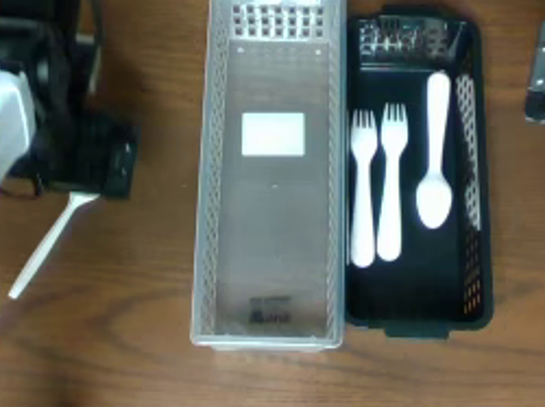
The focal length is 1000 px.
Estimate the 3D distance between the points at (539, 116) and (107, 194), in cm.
34.0
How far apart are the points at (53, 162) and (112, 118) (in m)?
0.064
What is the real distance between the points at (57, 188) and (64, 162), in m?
0.029
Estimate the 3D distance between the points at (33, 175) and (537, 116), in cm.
38.0
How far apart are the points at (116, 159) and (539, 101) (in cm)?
33.6
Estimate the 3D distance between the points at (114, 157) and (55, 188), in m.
0.053
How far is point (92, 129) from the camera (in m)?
0.783
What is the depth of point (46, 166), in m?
0.751
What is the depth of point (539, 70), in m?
0.647
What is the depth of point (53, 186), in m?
0.775
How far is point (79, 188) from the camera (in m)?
0.776
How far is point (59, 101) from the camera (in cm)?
64.6
